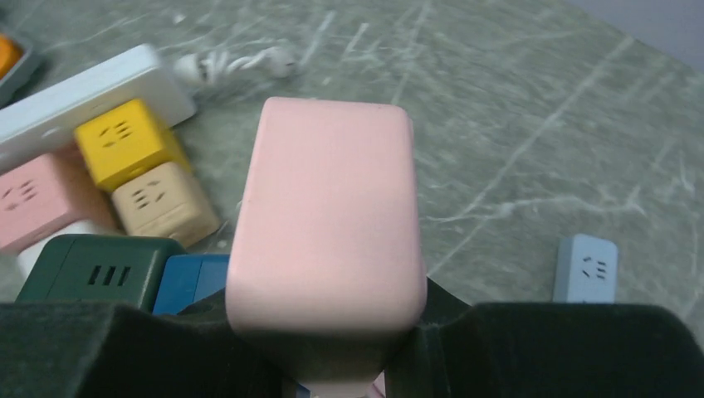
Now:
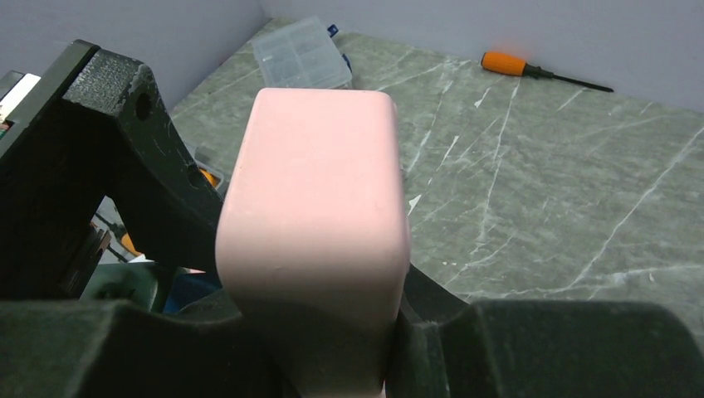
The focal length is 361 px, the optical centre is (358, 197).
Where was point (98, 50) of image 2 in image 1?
moved
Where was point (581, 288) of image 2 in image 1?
[470, 218]
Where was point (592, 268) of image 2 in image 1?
[485, 197]
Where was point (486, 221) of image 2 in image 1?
hidden
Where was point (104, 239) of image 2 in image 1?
out of view
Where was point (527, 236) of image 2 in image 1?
[427, 158]
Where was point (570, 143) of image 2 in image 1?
[490, 50]
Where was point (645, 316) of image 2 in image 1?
on the gripper
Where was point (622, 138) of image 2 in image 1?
[542, 52]
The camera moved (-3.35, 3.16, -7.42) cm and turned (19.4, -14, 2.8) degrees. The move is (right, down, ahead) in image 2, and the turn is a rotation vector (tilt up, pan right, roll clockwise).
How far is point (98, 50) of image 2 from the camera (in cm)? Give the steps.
Match in image 1: it moved, so can't triangulate
Depth by eye ≈ 9.4 cm
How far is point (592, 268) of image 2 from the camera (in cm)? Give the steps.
Match in image 1: (485, 197)
Lens distortion: small
Without the rotation = (485, 197) rotated by (-19.4, 14, -2.8) degrees = (612, 323)
Shift in y = 323 - 268 = 55 px
Pixels from centre = 323 - 197 = 126 px
Depth = (focal length · move down - pixels from centre · move ahead) / shift = (361 · 3.16 - 126 · (-7.42)) / 55 = (1140.76 - (-934.92)) / 55 = 2075.68 / 55 = 37.7 cm
